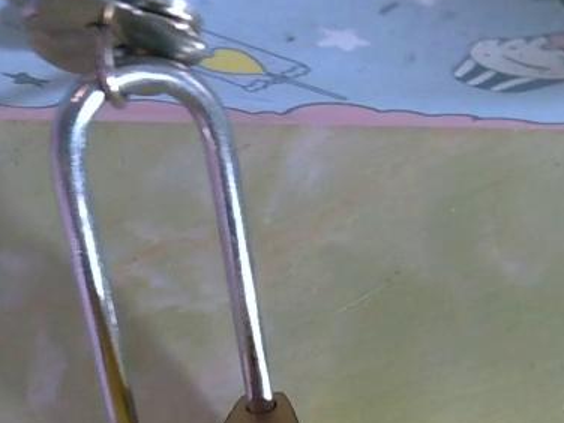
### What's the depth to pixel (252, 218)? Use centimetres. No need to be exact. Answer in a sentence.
In this image, the depth of pixel (252, 218) is roughly 11 cm.

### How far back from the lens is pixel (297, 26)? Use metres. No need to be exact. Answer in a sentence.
Along the camera's viewing axis, pixel (297, 26) is 0.07 m out.

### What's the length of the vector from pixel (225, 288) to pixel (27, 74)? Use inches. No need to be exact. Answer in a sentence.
Pixel (27, 74) lies at a distance from pixel (225, 288) of about 2 in.

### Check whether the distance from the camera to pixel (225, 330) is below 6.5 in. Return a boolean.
True

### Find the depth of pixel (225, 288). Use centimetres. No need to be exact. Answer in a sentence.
The estimated depth of pixel (225, 288) from the camera is 11 cm.

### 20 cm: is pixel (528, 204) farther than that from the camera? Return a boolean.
False

